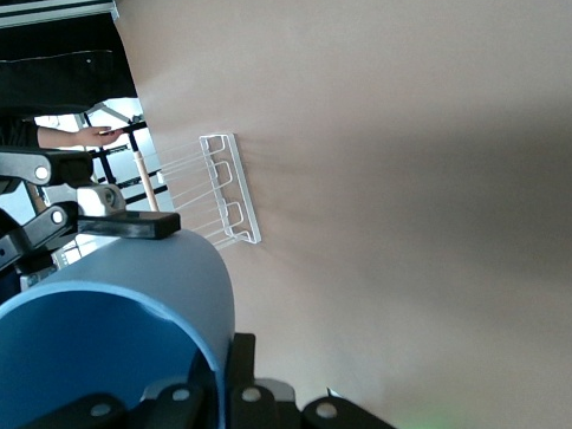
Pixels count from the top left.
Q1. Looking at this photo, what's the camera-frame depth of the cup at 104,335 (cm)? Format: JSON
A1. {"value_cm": 19.2}

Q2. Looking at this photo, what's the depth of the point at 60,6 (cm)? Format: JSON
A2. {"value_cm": 108.9}

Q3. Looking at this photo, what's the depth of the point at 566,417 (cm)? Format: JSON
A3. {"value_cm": 50.3}

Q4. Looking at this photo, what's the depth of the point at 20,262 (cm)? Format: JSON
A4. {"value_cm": 22.1}

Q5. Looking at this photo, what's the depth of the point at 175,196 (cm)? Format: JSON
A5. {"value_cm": 127.1}

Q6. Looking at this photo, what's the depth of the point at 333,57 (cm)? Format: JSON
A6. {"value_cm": 58.4}

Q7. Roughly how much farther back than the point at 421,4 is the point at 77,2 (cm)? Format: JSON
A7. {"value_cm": 64.6}

